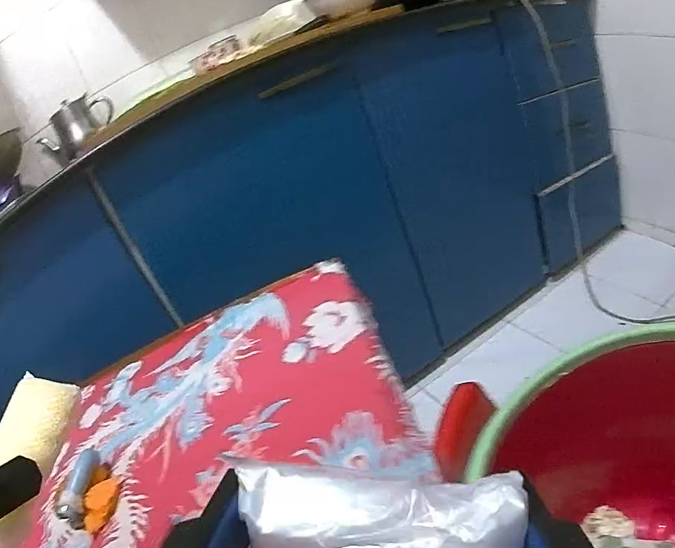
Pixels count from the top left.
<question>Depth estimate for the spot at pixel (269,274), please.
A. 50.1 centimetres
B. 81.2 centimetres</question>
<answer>B.</answer>
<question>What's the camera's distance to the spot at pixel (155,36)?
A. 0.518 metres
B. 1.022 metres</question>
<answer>B.</answer>
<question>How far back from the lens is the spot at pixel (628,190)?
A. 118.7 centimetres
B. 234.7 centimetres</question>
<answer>A.</answer>
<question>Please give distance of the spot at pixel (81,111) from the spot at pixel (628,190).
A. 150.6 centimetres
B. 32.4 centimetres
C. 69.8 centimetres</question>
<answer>A.</answer>
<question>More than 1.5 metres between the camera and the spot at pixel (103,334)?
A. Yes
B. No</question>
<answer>B.</answer>
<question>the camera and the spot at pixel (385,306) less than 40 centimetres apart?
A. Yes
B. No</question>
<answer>B.</answer>
